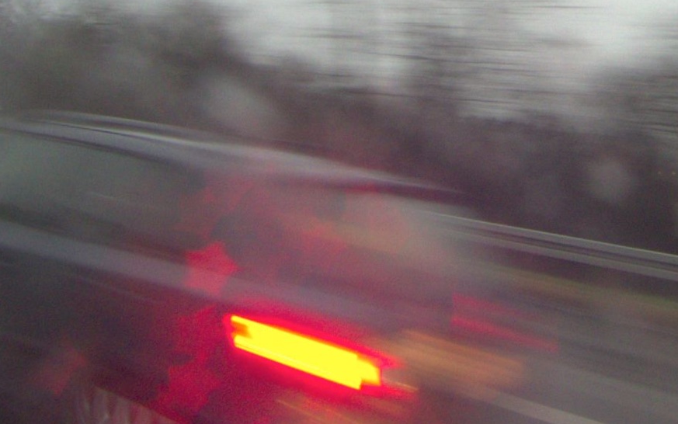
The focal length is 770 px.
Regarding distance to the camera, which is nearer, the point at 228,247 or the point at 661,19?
the point at 228,247

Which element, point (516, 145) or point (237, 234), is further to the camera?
point (516, 145)

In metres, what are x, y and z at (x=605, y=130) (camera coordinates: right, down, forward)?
(6.70, -1.98, 18.56)

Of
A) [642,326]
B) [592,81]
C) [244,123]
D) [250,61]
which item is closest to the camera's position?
[642,326]

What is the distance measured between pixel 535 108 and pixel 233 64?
11416 millimetres

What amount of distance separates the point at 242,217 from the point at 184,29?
76.4 ft

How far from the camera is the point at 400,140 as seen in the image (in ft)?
67.5

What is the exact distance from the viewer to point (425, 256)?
240 cm

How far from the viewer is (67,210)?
3.44 meters

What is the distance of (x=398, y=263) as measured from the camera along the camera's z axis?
8.60 feet

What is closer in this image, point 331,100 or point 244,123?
point 331,100

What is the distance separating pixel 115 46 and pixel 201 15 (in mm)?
6213

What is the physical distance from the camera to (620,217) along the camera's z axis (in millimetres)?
16778

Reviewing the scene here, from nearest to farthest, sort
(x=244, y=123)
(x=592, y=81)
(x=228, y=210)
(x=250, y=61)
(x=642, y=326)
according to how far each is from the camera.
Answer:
(x=228, y=210)
(x=642, y=326)
(x=592, y=81)
(x=244, y=123)
(x=250, y=61)

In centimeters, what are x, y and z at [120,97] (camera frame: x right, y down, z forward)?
(-816, -424, 3070)

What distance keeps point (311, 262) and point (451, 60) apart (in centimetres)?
2039

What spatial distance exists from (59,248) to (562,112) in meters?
17.3

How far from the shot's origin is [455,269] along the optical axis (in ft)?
7.74

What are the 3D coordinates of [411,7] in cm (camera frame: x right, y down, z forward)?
(166, -453, 1740)

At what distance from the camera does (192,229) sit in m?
2.94

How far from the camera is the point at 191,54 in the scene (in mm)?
25959

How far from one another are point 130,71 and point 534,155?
693 inches

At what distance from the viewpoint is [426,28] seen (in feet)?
59.5
